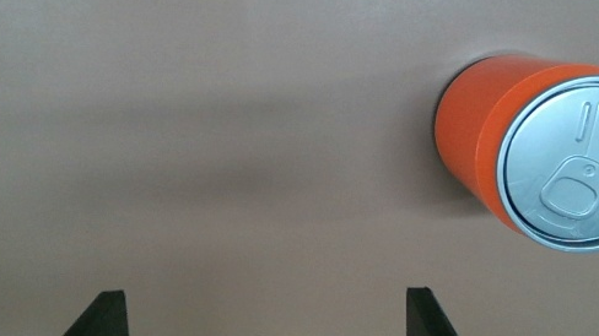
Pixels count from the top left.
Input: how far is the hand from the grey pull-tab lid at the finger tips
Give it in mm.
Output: The grey pull-tab lid is 381 millimeters away.
